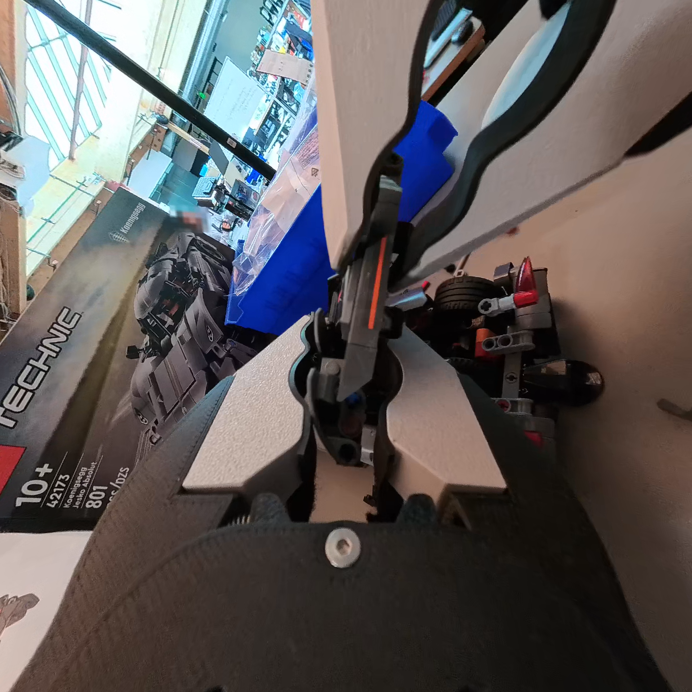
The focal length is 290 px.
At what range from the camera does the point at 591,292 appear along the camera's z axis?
0.16m

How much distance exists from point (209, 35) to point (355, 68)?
664.8 centimetres

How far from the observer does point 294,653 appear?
0.04 m

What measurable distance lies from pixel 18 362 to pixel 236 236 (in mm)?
3097

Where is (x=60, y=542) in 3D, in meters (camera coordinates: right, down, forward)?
(-0.161, 0.111, 0.164)

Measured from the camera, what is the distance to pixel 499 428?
75mm

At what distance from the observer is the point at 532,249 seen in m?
0.19

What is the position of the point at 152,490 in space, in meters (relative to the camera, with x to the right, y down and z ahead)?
(-0.041, 0.031, 0.061)

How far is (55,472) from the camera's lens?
0.23 meters

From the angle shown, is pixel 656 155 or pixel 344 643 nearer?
pixel 344 643

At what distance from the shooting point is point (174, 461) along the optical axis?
2.65 inches

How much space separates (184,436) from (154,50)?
6.70 m

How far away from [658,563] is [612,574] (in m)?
0.11

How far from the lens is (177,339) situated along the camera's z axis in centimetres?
34.0

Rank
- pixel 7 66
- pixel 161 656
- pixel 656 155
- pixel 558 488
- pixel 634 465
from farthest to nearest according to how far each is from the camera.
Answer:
1. pixel 7 66
2. pixel 656 155
3. pixel 634 465
4. pixel 558 488
5. pixel 161 656

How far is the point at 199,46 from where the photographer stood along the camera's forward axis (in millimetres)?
4408

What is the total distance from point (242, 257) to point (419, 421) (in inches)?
11.48

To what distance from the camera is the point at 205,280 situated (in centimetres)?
40.5

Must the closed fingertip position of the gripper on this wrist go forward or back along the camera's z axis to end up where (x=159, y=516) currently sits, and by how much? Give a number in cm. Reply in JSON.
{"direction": "back", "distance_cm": 9.5}

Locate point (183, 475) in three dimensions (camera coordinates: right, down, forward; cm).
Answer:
(-3.6, 2.9, 6.4)

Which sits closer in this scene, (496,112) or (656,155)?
(496,112)

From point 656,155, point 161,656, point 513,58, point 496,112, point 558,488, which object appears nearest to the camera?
point 161,656

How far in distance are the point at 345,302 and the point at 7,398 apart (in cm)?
30.6

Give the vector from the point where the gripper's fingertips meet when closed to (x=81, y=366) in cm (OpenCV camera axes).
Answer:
(-24.5, 3.4, 11.7)

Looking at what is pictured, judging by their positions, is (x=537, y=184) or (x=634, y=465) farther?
(x=634, y=465)

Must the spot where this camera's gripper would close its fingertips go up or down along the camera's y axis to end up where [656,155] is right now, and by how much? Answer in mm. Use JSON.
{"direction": "up", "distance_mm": 88}

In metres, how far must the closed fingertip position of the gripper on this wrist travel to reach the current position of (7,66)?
4.89
